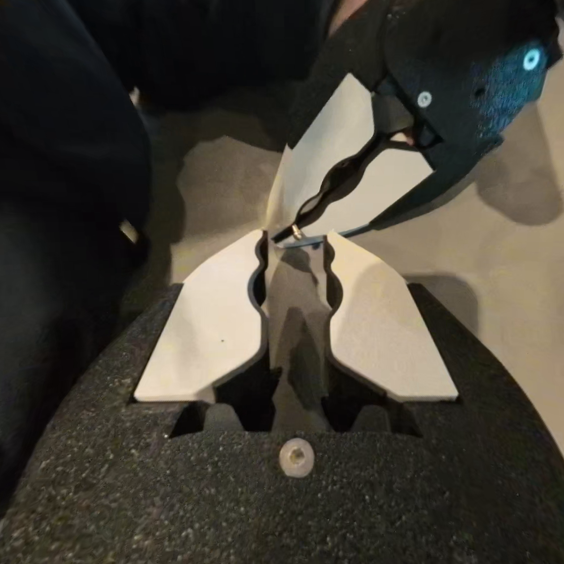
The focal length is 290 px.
The nearer to the camera, of the counter at column 513, row 304 and pixel column 372, row 78, is pixel column 372, row 78.
The nearer to the camera, of pixel column 546, row 12 and pixel column 200, row 156, is pixel column 546, row 12.
The nearer to the camera, of pixel column 405, row 481 and pixel column 340, row 208, is pixel column 405, row 481.
The nearer to the camera, of pixel column 286, row 368 and pixel column 360, row 287, is pixel column 360, row 287.
The Euclidean distance from the counter at column 513, row 304 to pixel column 405, row 481 measures 132 mm.
The segment joining pixel column 340, row 208 and pixel column 372, row 78 has a length of 60 mm.
